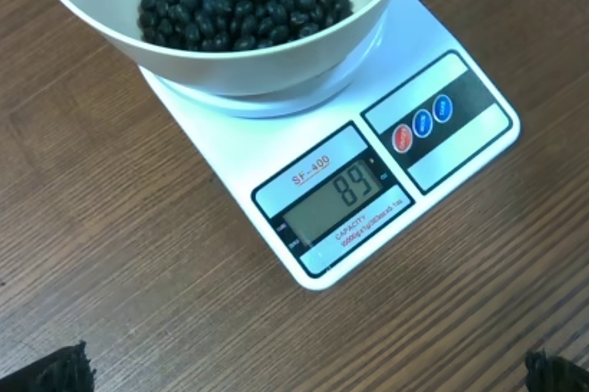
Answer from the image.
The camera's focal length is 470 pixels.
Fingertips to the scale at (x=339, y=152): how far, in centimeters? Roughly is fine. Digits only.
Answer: 16
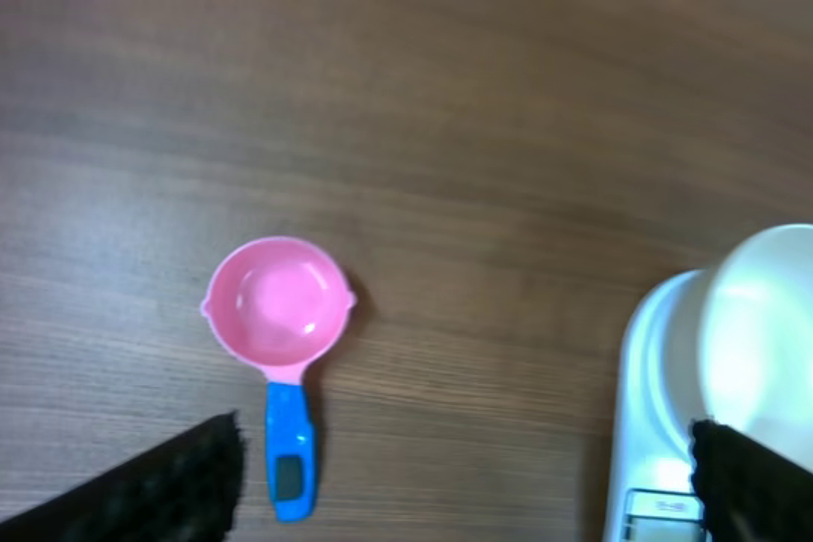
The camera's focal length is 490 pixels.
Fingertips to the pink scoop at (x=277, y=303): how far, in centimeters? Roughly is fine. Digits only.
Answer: 23
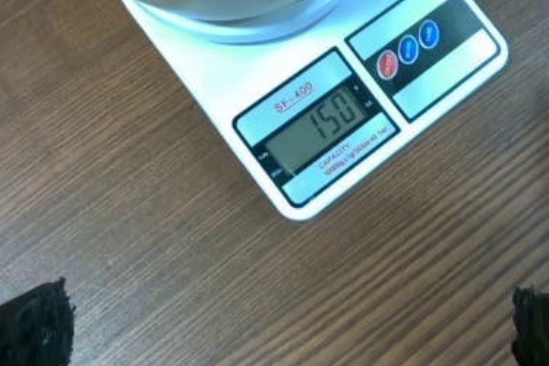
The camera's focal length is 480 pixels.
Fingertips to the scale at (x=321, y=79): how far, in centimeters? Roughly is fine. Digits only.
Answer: 16
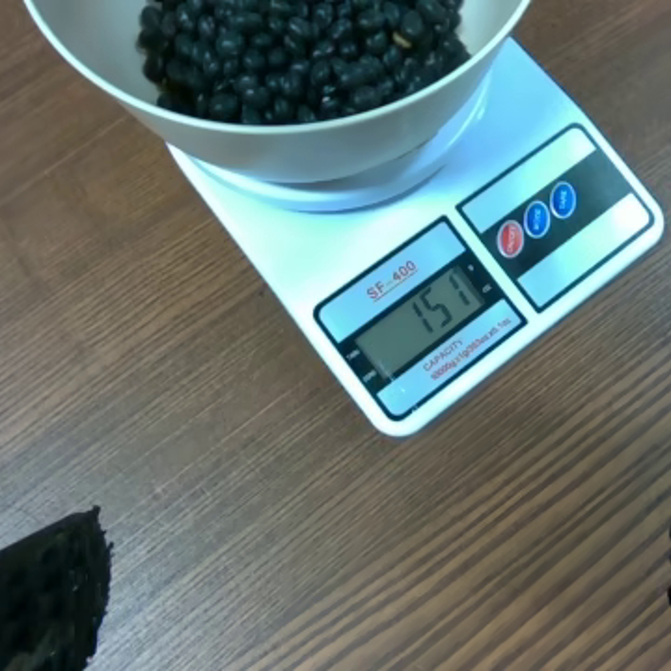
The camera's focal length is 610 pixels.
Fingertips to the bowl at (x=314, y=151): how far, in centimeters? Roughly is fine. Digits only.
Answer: 13
